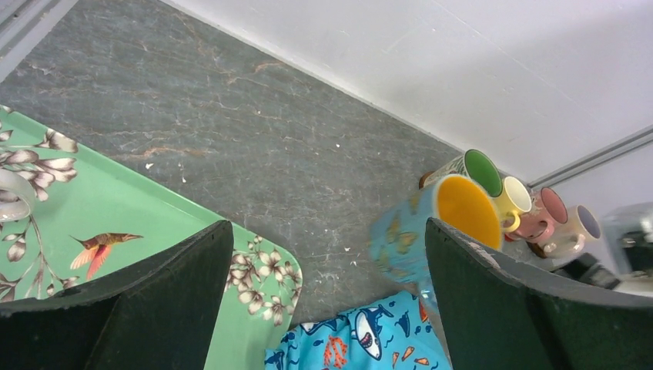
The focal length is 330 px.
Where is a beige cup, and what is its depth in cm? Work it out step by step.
Position in the image: (513, 203)
Edge pixels: (505, 178), (520, 224)
Size in the image = √((520 − 505)² + (224 − 178)²) = 48 px
Actual size ≈ 9.6 cm
Distance from the camera = focal length × actual size ÷ size in the image = 330 × 9.6 ÷ 48 = 66.0 cm
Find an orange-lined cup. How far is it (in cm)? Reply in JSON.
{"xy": [454, 200], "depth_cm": 34.2}
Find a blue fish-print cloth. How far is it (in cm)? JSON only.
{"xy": [380, 335], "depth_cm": 45.1}
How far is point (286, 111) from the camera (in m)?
0.607
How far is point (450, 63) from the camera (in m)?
0.672
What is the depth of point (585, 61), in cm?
64.6
